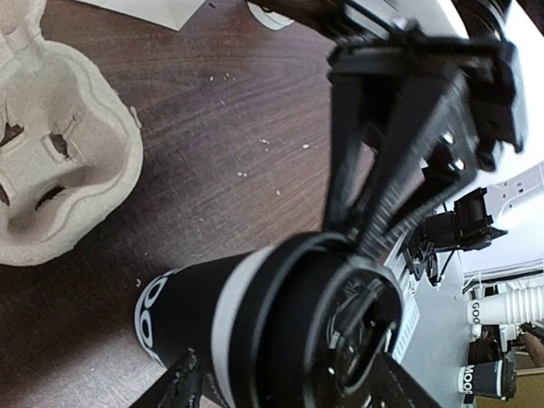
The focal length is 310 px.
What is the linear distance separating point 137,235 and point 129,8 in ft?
0.603

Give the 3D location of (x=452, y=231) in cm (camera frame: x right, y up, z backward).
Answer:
(29.1, -4.4, -44.3)

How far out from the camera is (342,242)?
0.115m

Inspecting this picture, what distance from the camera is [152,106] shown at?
0.212 meters

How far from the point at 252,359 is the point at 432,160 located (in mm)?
112

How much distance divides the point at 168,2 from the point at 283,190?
0.643 feet

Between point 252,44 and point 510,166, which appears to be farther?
point 510,166

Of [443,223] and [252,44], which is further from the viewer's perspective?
[443,223]

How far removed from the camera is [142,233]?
7.35 inches

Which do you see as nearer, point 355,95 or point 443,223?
point 355,95

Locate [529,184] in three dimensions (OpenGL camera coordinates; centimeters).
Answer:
(34.2, 2.7, -31.6)

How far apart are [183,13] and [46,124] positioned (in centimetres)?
14.8

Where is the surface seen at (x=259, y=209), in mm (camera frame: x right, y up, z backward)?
(-10, -5, -262)

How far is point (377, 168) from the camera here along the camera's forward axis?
0.371 feet

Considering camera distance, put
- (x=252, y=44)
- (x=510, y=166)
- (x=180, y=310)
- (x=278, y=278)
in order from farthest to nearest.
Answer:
1. (x=510, y=166)
2. (x=252, y=44)
3. (x=180, y=310)
4. (x=278, y=278)

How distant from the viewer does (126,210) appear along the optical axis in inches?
7.18

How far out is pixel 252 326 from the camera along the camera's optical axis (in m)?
0.089

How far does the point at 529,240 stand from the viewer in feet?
1.805

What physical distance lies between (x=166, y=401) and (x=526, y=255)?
81.2 centimetres

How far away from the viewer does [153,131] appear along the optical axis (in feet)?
0.683

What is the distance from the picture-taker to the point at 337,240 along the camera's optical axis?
11.4 cm

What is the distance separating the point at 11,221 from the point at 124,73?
13.1 centimetres

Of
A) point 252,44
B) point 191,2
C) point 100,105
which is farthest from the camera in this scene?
point 252,44
